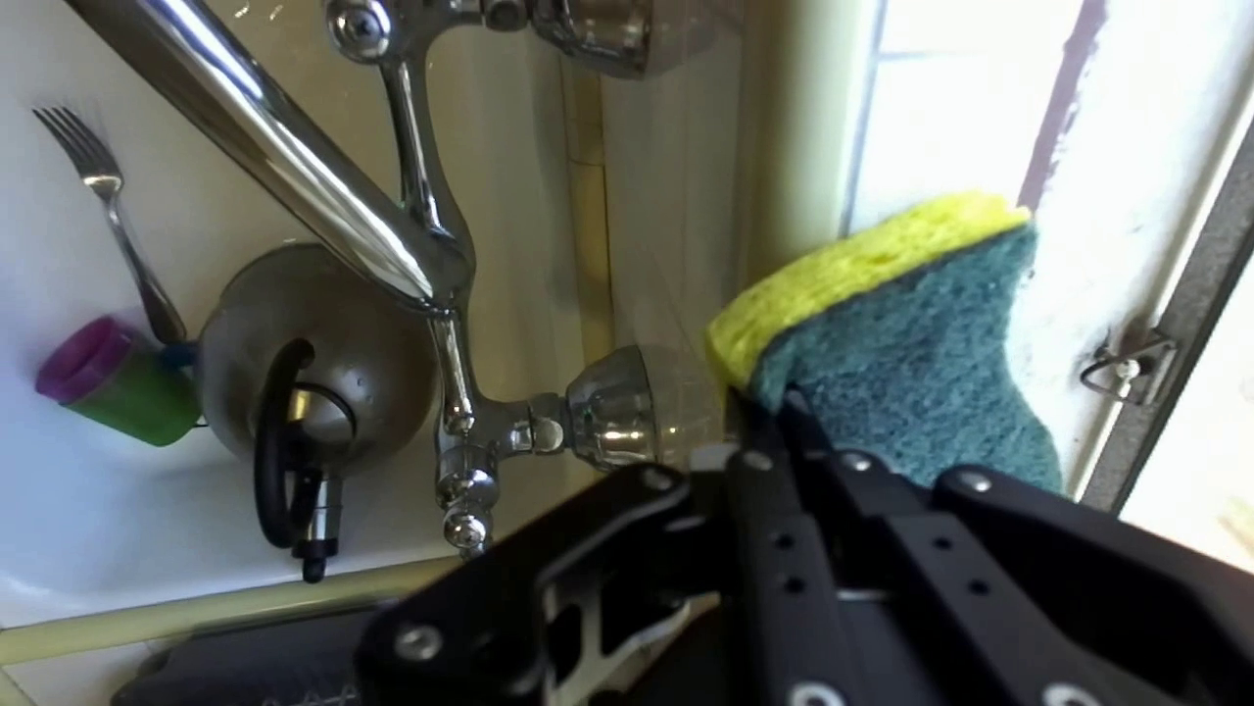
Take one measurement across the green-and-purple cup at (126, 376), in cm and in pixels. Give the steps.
Actual size ≈ 7.8 cm
Opposite edges: (106, 426), (143, 335)
Apparent size = sqrt((143 - 106)^2 + (426 - 335)^2) = 98 px
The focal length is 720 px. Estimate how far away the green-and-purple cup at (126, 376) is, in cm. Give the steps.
Depth = focal length * actual size / apparent size = 720 * 7.8 / 98 = 57.3 cm
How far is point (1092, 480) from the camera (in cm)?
29.8
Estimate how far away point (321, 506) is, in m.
0.57
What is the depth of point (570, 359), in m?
0.53
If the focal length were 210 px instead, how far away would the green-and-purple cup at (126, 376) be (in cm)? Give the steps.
Depth = focal length * actual size / apparent size = 210 * 7.8 / 98 = 16.7 cm
